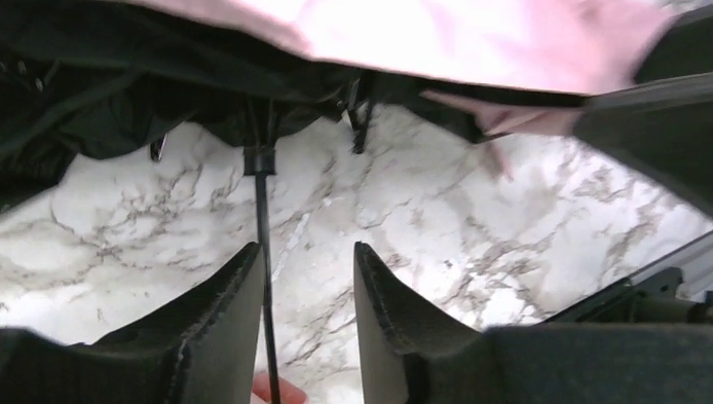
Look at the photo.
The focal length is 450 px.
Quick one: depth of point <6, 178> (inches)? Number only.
9.7
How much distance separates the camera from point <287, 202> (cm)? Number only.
33.4
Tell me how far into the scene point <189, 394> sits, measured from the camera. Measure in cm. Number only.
6.7
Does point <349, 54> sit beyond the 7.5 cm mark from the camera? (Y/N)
Y.
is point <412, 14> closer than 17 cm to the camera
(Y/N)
Y.
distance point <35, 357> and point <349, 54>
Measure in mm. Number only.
88
